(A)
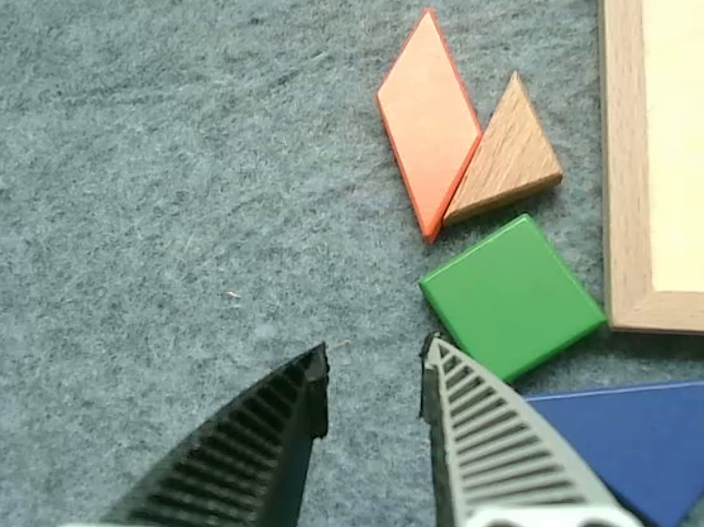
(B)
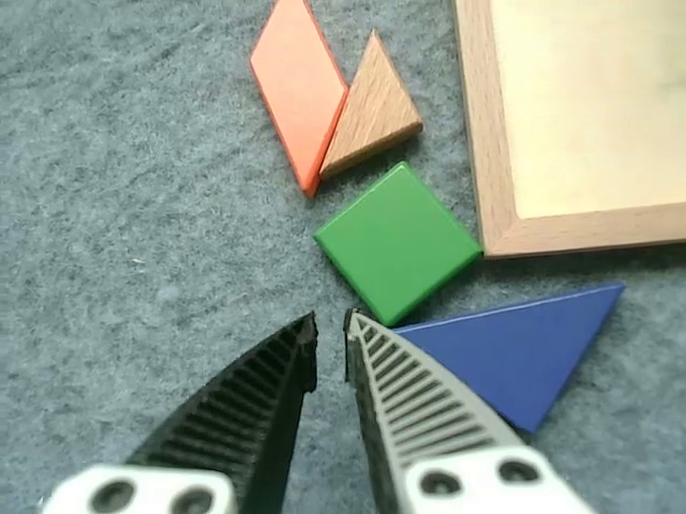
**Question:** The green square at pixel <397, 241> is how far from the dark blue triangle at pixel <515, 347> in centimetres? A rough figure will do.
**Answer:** 4

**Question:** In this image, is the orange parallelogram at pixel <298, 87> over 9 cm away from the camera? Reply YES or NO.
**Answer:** YES

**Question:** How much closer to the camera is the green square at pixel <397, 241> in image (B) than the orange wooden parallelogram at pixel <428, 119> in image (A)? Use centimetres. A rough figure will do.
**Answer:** 3

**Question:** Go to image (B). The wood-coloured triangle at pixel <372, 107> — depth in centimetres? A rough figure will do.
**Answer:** 15

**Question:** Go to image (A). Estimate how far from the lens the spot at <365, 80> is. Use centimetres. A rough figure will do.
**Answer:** 19

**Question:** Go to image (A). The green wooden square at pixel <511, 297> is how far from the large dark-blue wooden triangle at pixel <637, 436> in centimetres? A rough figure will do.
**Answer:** 4

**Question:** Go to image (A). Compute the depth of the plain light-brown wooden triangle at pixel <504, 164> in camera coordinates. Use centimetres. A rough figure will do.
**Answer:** 16

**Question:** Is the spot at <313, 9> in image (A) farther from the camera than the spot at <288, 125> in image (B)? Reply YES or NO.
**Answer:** YES

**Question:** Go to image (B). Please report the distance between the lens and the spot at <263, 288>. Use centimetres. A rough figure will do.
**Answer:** 15

